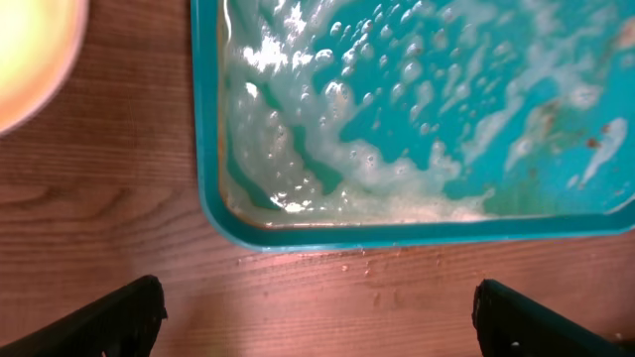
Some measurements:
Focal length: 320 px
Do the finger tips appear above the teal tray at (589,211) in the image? no
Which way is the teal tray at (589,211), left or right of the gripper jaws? right
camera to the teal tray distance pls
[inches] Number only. 11.8
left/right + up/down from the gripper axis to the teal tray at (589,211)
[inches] 10.1 right, 3.4 down
